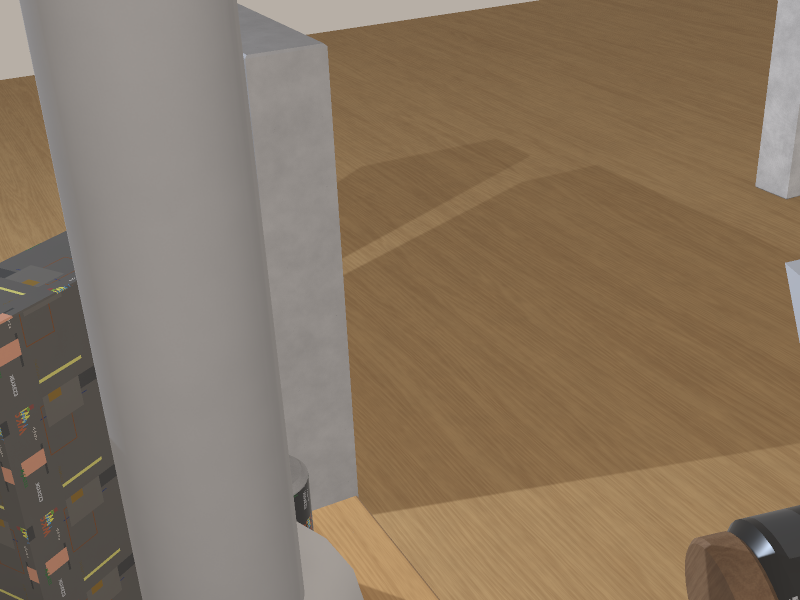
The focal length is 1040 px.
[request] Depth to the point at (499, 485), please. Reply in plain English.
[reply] Roughly 1.89 m.
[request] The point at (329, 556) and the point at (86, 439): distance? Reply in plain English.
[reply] It's about 0.15 m.
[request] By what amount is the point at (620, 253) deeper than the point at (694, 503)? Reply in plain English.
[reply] The point at (620, 253) sits 0.95 m further back.
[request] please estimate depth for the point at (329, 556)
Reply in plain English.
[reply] Roughly 0.57 m from the viewpoint.
